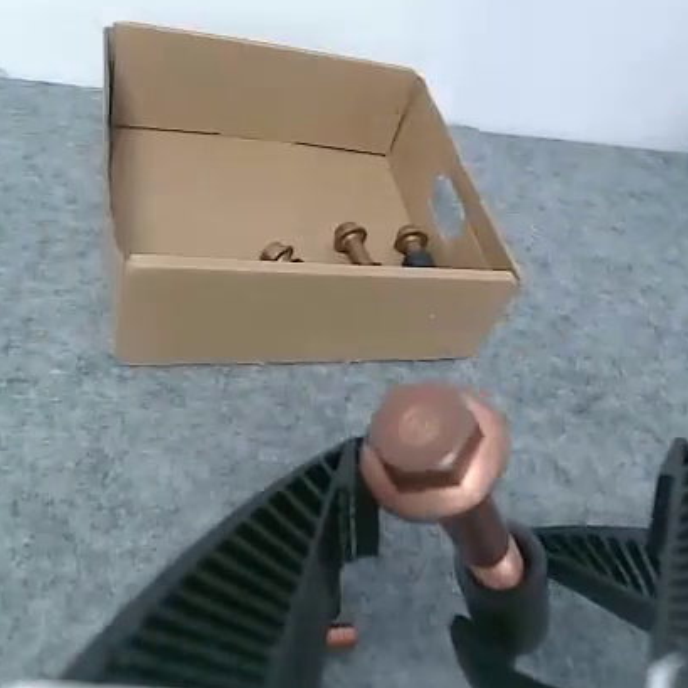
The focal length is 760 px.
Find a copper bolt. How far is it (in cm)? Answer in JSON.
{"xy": [434, 451], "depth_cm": 11.2}
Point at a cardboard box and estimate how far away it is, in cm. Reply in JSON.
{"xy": [248, 145], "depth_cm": 48.4}
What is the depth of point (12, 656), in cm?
26.0
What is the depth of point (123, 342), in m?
0.34
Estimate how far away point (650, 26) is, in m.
0.59
